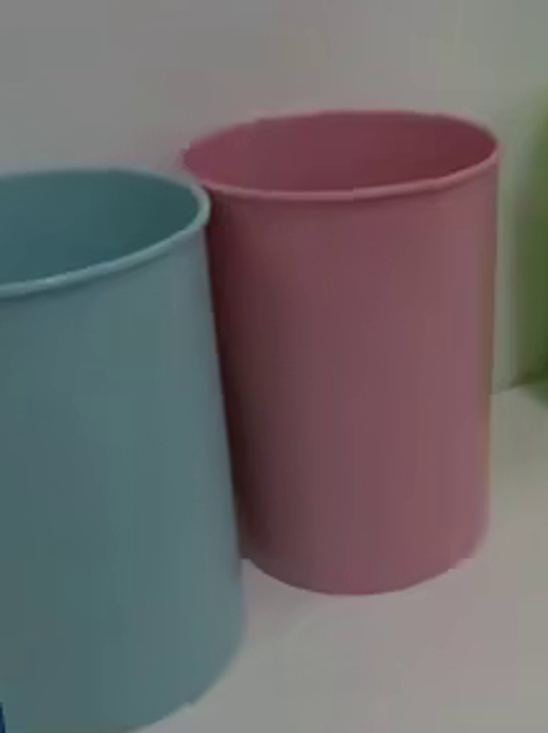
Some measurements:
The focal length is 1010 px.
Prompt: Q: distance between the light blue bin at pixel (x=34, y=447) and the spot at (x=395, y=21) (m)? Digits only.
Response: 0.336

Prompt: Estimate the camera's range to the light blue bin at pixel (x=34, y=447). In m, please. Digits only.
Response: 0.391

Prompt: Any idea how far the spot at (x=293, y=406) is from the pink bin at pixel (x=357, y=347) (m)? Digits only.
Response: 0.046

